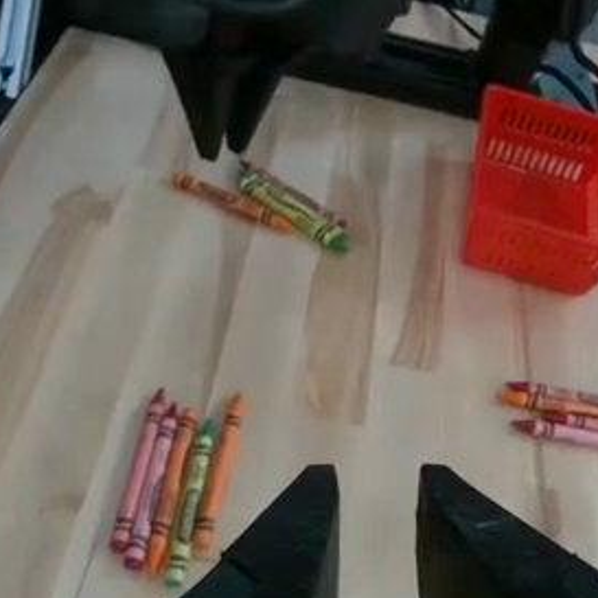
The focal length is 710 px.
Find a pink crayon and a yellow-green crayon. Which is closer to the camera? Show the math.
Pink crayon: pixel (130, 502), depth ≈ 33.6 cm
Yellow-green crayon: pixel (255, 189), depth ≈ 48.5 cm
Comparison: 33.6 < 48.5
Closer: pink crayon
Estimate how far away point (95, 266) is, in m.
0.43
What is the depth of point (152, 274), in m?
0.43
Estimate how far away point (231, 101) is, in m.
0.38
